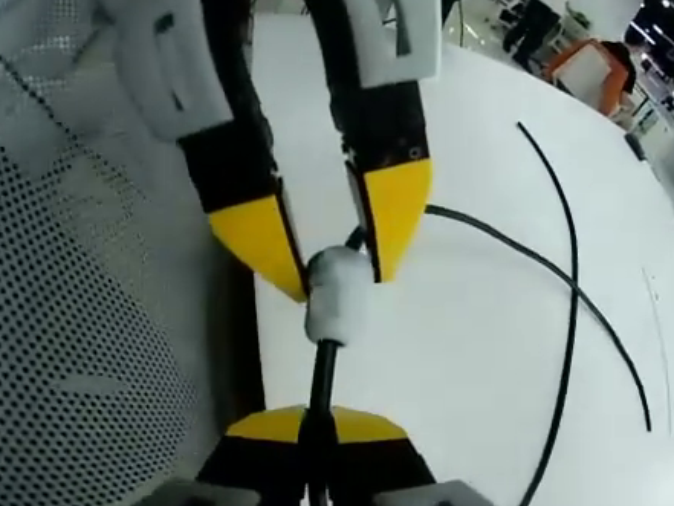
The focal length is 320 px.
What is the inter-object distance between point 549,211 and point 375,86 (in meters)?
0.336

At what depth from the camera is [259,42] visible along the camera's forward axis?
32.9 cm

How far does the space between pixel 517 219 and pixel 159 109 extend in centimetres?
31.6

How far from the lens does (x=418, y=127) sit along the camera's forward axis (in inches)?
3.22

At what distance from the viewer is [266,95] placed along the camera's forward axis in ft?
0.922

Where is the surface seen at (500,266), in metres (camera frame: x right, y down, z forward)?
(0.142, 0.011, 0.254)

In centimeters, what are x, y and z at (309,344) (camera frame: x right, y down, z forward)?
(-1.6, 5.5, 18.9)

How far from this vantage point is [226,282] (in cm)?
20.0

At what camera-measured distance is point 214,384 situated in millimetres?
171

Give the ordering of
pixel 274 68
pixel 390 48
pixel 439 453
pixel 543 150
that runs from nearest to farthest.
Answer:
pixel 390 48, pixel 439 453, pixel 274 68, pixel 543 150

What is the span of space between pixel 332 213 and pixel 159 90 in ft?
0.583

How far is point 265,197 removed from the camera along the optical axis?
0.087m

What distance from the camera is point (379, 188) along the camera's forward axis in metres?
0.091

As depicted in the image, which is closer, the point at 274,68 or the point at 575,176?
the point at 274,68

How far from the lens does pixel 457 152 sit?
1.016 ft

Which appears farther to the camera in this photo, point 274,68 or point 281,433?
point 274,68

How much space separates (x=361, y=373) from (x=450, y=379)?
0.212 ft

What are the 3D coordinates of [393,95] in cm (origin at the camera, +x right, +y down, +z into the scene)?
(1.5, -4.1, 7.6)

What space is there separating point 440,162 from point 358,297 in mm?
237

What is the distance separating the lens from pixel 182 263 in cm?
19.4

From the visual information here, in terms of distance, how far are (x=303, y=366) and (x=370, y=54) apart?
0.542 ft

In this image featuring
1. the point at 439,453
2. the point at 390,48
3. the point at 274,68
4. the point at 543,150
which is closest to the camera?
the point at 390,48
